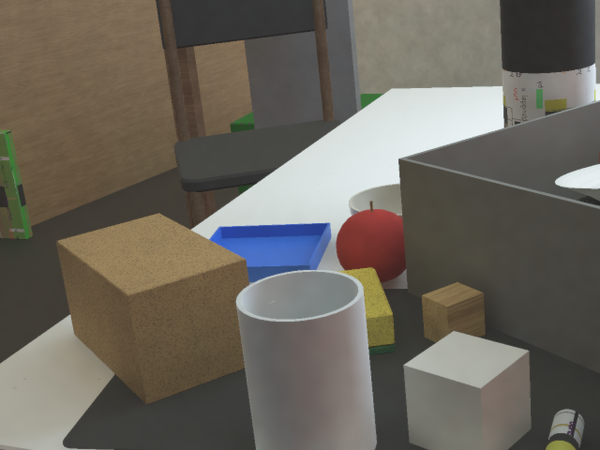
Between the tray located at (276, 247) and the block located at (468, 395), the distance is 430 mm.
Going straight from the spot at pixel (301, 202) to the mug located at (307, 362) covers 562 mm.
The nearer to the camera, of the block located at (468, 395) and the tray located at (276, 247), is the block.
The mug located at (307, 362) appears at a camera distance of 542 mm.
